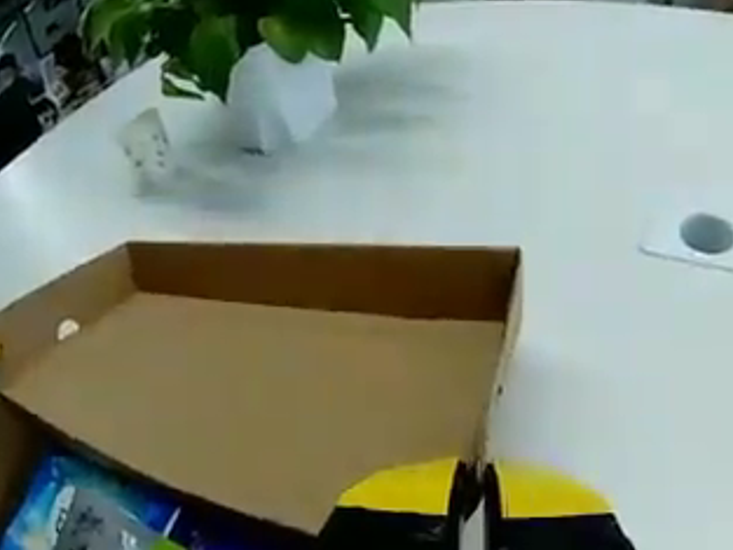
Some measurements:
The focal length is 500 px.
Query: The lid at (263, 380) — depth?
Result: The depth is 237 mm.
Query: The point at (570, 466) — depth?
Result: The depth is 212 mm.
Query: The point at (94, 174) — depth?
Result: The depth is 740 mm.
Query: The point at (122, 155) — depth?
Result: The depth is 757 mm.
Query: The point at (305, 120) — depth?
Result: The depth is 552 mm.
